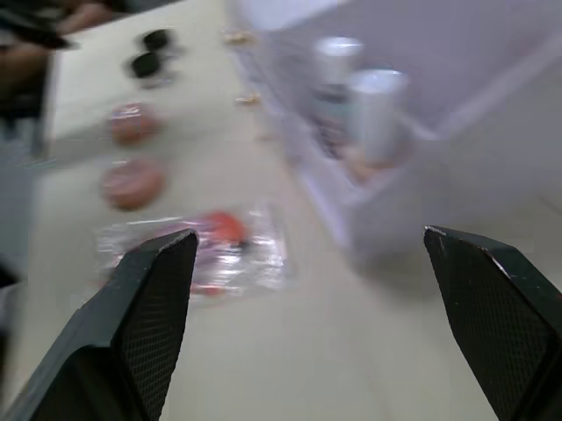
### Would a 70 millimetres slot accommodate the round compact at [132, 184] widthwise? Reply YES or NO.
YES

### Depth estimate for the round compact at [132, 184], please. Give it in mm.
Roughly 297 millimetres

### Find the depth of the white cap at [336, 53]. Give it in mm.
Roughly 205 millimetres

